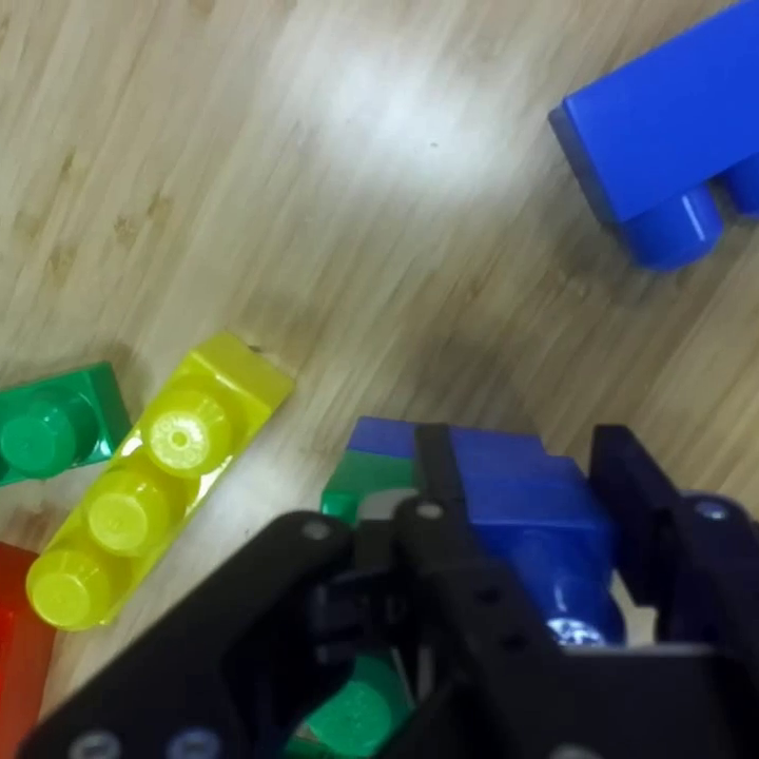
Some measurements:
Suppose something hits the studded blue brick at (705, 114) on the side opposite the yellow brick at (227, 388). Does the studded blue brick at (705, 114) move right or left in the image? Left
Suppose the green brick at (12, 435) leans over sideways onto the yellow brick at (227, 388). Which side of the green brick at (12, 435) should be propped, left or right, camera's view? Right
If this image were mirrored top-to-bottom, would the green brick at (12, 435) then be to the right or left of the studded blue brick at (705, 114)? Left
